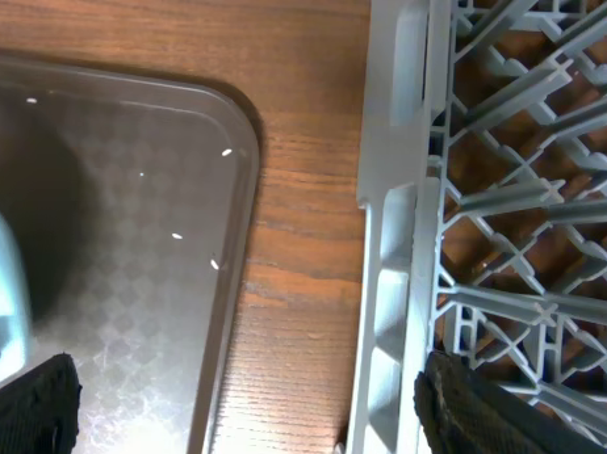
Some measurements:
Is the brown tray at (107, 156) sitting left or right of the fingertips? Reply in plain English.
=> Left for the brown tray.
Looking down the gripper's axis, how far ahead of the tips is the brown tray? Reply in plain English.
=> 20.9 cm or so.
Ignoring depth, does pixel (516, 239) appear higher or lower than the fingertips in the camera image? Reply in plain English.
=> In the camera image, pixel (516, 239) appears higher than the fingertips.
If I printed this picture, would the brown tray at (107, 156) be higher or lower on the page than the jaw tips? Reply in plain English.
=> In the picture, the brown tray at (107, 156) appears higher than the jaw tips.
